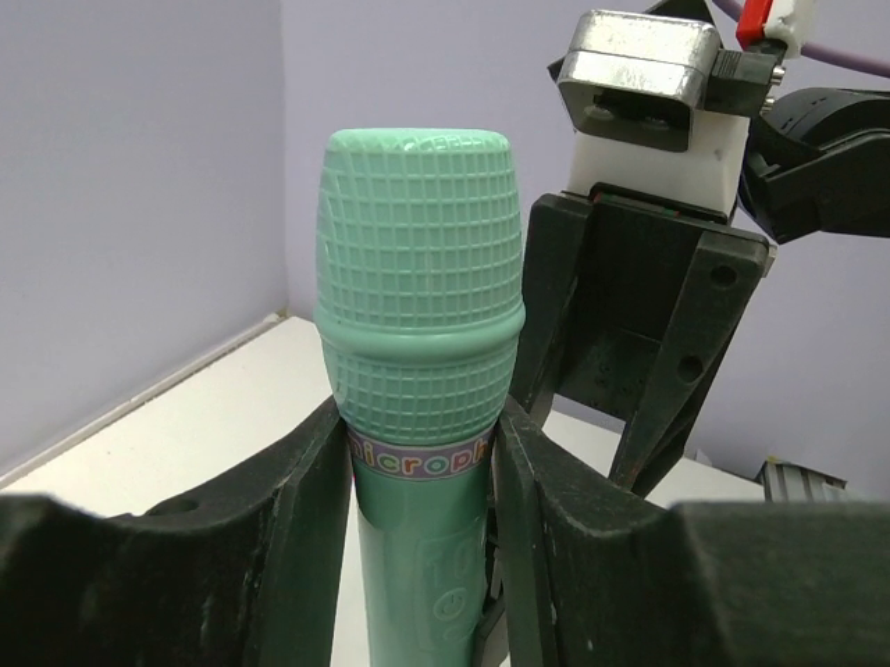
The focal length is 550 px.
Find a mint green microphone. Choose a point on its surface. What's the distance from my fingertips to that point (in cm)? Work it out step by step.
Where the fingertips would meet: pixel (425, 408), depth ≈ 14.9 cm
Mint green microphone: pixel (419, 250), depth ≈ 9.8 cm
Forward = object depth - fingertip depth = 9.8 - 14.9 = -5.1 cm
Right of the fingertips ≈ 0.1 cm
Down from the fingertips ≈ -3.5 cm
Distance = √(forward² + right² + down²) = √((-5.1)² + 0.1² + (-3.5)²) = 6.2 cm
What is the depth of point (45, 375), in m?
0.545
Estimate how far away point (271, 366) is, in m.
0.742
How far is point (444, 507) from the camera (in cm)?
13.0
